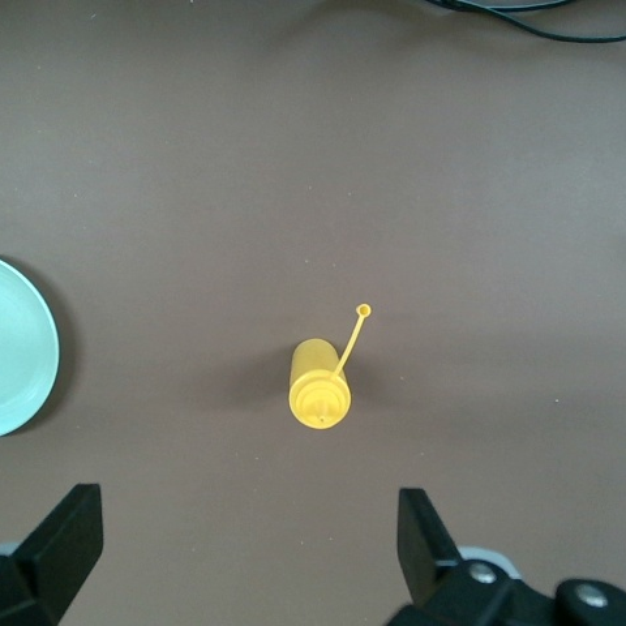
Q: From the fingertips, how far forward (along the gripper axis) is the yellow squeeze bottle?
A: 214 mm
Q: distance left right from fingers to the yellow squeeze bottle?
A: right 37 mm
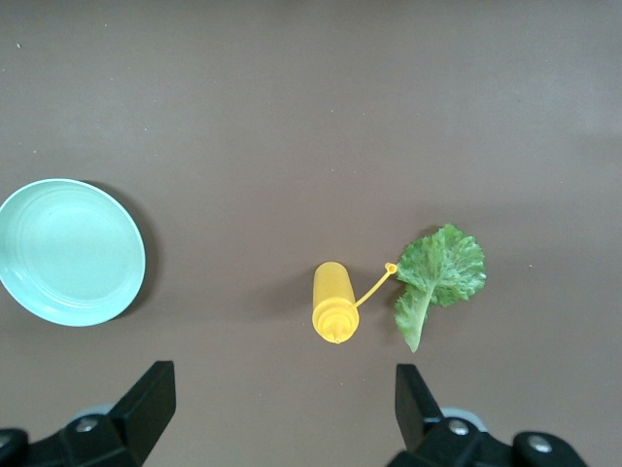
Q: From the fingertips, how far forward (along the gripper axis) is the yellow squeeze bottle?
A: 203 mm
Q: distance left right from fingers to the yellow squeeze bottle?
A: right 35 mm
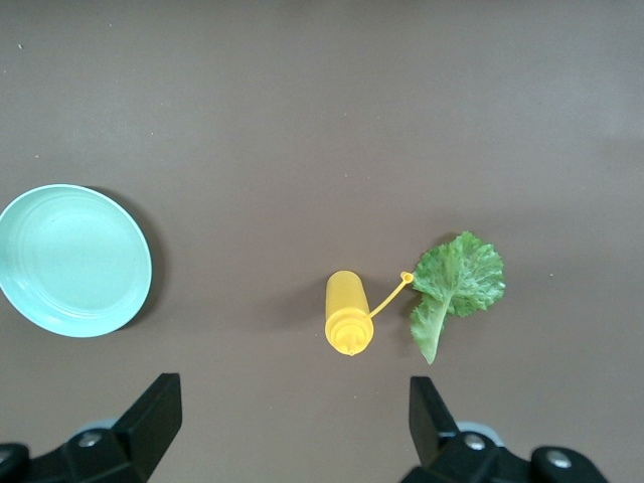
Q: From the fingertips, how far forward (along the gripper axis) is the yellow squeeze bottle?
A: 202 mm
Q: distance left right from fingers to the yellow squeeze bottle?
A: right 36 mm
